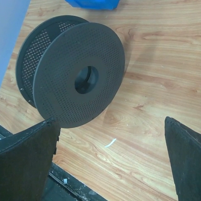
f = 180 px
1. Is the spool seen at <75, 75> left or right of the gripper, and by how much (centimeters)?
left 6.5 cm
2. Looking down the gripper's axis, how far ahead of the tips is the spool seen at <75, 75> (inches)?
5.7 in
